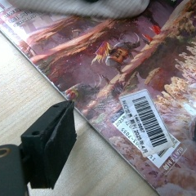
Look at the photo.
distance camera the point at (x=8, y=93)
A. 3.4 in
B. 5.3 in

B. 5.3 in

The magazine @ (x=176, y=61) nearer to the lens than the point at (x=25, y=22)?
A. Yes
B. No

A. Yes

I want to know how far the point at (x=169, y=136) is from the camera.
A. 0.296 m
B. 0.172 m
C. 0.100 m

C. 0.100 m

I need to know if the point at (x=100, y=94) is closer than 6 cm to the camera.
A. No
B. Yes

A. No

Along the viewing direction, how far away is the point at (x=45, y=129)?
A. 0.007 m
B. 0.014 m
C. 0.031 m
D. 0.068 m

D. 0.068 m

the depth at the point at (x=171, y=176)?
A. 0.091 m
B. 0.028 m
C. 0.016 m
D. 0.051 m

A. 0.091 m

